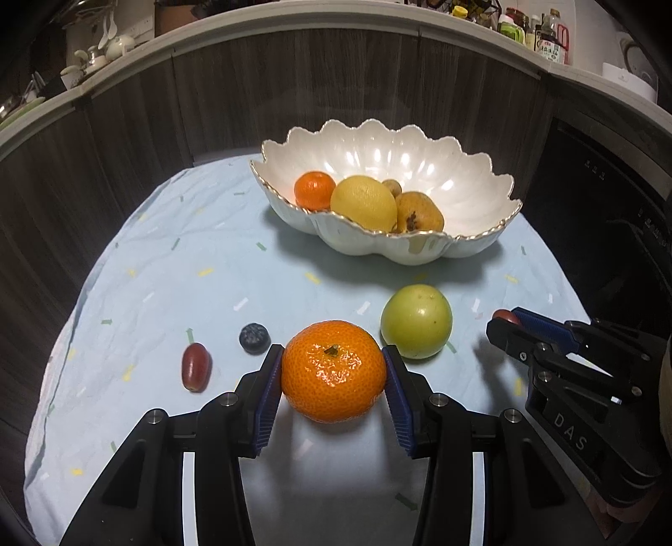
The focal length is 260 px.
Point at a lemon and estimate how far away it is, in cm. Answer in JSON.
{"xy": [362, 200], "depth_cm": 20.4}
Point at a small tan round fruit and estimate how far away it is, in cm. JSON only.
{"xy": [393, 182], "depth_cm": 27.3}
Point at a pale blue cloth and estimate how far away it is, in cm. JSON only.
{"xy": [204, 258], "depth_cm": 22.8}
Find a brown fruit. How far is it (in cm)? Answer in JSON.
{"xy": [418, 213], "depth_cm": 21.0}
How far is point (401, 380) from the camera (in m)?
0.09
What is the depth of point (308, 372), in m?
0.10
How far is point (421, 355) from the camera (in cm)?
15.2
